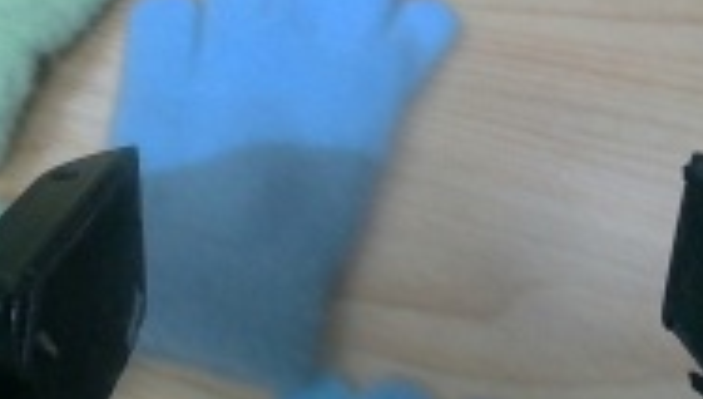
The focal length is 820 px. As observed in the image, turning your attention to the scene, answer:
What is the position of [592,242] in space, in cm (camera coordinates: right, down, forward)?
(6.2, 1.1, 21.3)

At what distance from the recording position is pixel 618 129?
22.4 centimetres

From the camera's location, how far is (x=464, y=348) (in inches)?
8.00

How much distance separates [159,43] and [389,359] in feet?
0.346

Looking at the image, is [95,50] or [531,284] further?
[95,50]

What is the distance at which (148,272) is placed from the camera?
0.191m

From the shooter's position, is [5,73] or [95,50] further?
[95,50]

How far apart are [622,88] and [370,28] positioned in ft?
0.237

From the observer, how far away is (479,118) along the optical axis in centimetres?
22.4

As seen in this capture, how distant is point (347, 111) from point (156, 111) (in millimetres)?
51

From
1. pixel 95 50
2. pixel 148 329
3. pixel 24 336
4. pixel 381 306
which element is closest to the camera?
pixel 24 336

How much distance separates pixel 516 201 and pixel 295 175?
5.9 cm

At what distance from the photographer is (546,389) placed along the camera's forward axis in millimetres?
200

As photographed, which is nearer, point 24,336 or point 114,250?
point 24,336

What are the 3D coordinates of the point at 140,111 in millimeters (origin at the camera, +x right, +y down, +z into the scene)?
(-56, -24, 216)

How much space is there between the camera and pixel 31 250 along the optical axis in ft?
0.246

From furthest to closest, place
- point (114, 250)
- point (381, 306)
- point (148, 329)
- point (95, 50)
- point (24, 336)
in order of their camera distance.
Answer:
point (95, 50), point (381, 306), point (148, 329), point (114, 250), point (24, 336)

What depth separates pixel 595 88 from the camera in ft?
0.749

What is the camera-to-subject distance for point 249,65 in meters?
0.217

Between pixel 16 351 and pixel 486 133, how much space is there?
6.71 inches

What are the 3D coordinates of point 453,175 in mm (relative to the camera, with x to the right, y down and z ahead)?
(27, -7, 218)

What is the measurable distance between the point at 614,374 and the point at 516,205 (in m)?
0.048

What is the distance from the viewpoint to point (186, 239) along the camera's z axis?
0.196 metres
